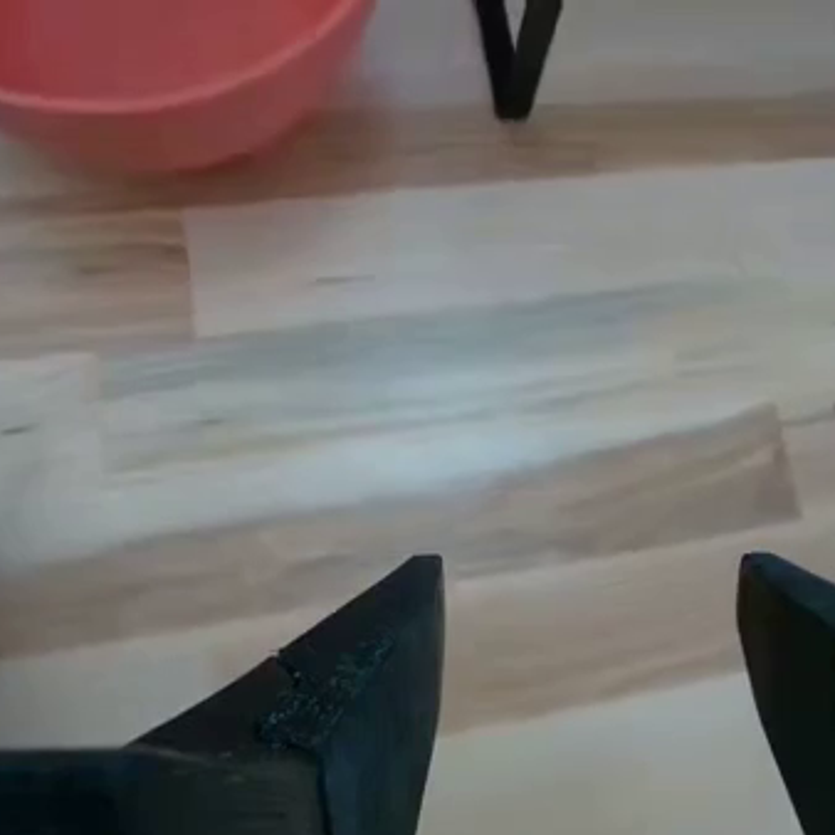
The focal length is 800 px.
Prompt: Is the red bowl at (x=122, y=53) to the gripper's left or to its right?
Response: Left.

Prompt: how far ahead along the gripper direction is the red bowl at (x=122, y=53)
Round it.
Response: ~0.19 meters.

